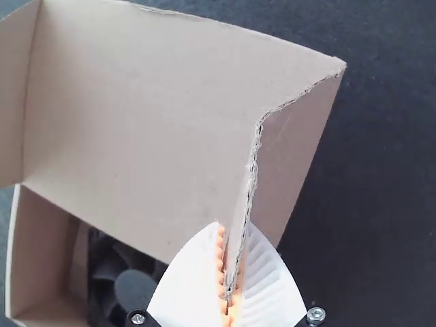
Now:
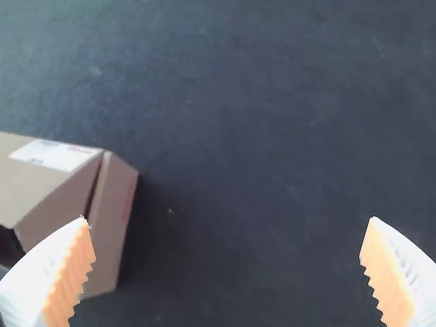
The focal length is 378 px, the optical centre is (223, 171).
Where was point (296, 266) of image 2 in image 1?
out of view
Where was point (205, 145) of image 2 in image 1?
[377, 227]
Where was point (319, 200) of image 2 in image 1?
out of view
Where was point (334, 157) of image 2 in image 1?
out of view
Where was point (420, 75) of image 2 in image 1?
out of view
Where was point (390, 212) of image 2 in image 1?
out of view
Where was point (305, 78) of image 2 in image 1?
out of view
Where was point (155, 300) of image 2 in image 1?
out of view
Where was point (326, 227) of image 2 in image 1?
out of view
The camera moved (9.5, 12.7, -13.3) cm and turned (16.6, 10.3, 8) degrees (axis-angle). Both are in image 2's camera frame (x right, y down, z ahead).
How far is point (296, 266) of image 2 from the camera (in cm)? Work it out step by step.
Match in image 1: out of view, so can't triangulate
Depth ≈ 34.8 cm
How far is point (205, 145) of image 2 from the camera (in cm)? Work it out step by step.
Match in image 1: (377, 227)
Lens distortion: too large to triangulate
Depth ≈ 38.1 cm
